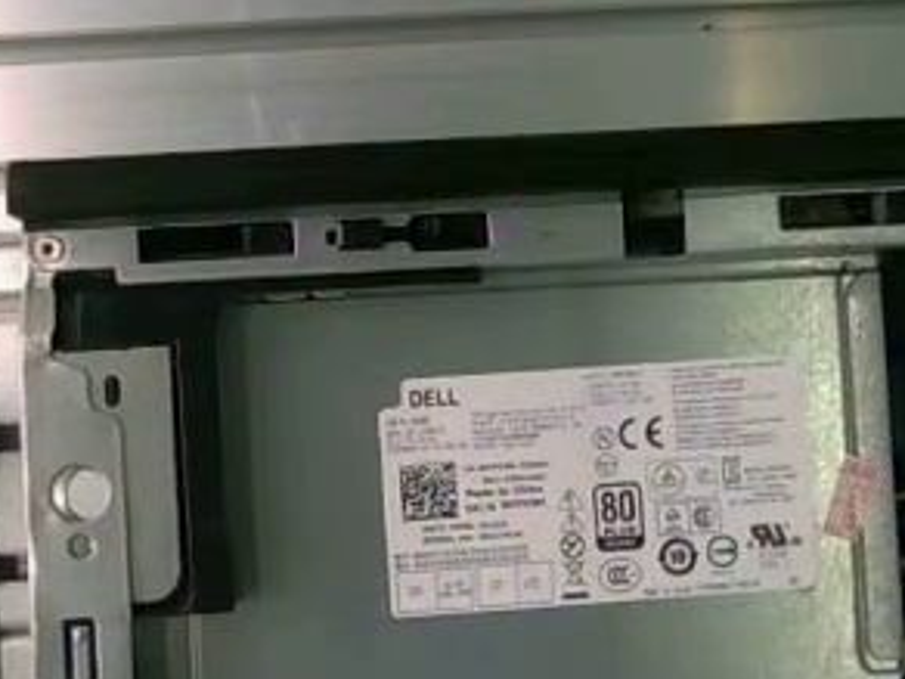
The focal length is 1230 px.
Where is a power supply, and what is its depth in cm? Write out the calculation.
Position in the image: (547, 522)
Edges: (225, 508), (866, 472)
Size in pixels = √((866 − 225)² + (508 − 472)²) = 642 px
Real size ≈ 11.6 cm
Distance from the camera = focal length × real size / size in pixels = 1230 × 11.6 / 642 = 22.2 cm
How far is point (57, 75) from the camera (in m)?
0.38
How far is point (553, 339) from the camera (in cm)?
22.0
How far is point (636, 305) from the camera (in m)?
0.22
